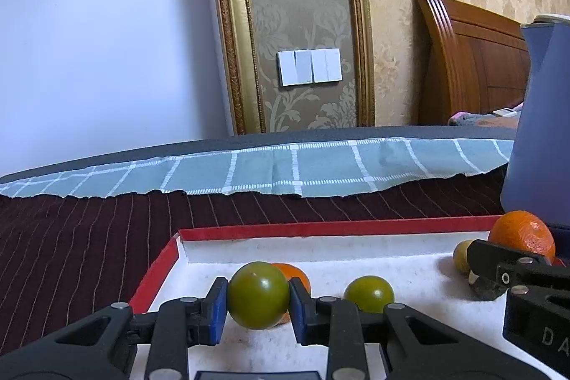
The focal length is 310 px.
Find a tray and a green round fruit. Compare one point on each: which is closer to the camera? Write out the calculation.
Tray: at (410, 253), depth ≈ 23.9 cm
Green round fruit: at (257, 298), depth ≈ 13.4 cm
Comparison: 13.4 < 23.9
Closer: green round fruit
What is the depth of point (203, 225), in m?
0.32
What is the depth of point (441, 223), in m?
0.23
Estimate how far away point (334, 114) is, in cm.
81.9
